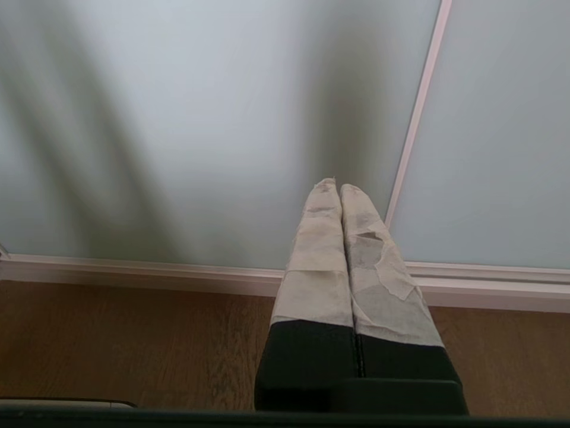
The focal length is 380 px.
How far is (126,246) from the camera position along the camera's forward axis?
2.705 ft

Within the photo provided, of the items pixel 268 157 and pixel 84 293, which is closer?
pixel 268 157

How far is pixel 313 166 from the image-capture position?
0.619m

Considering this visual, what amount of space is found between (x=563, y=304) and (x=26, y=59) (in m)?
1.099

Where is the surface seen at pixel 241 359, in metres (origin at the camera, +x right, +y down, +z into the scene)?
(-0.088, 0.295, 0.789)

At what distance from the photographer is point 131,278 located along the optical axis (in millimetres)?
886

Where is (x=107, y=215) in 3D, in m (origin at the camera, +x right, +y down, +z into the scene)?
(-0.337, 0.002, 0.752)

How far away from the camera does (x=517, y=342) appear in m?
0.829

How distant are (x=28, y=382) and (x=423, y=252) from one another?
0.814 meters

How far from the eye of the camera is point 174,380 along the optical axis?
2.502 feet

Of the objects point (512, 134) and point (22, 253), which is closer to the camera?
point (512, 134)

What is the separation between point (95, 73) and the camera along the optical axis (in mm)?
530

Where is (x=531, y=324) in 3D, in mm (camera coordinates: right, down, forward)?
(562, 251, 855)

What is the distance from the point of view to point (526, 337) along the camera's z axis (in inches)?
32.87

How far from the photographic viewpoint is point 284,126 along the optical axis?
56.7cm

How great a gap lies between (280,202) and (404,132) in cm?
24.1

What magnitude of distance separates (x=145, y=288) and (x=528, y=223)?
80.3 centimetres

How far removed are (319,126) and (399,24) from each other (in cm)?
16.9

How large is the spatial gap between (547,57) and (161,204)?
627 mm

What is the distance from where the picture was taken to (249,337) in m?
0.821

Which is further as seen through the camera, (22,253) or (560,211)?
(22,253)
